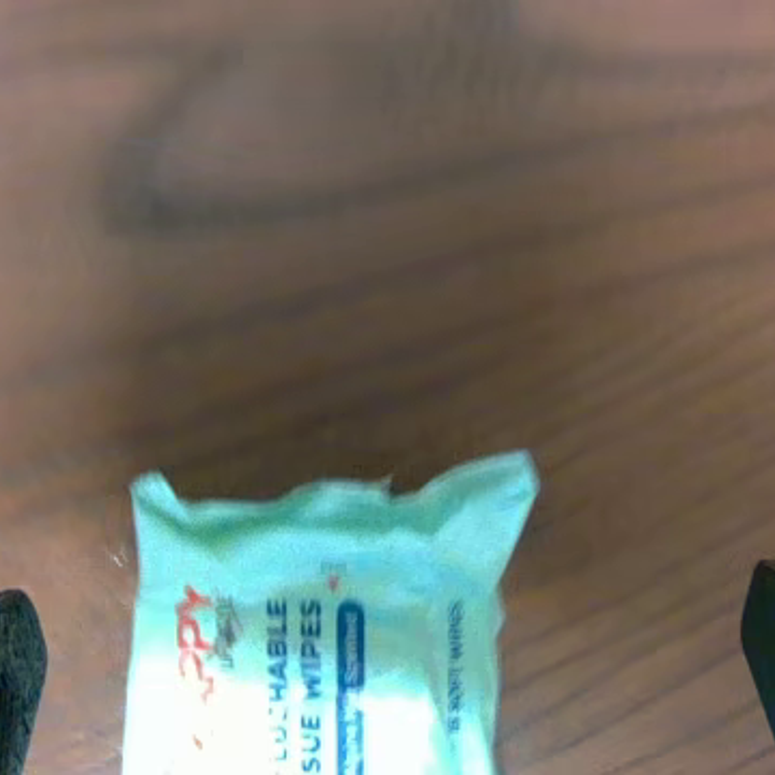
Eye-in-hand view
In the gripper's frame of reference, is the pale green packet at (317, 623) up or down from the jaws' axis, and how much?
Down by 3.2 centimetres
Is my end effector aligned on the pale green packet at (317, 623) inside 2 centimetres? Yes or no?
No
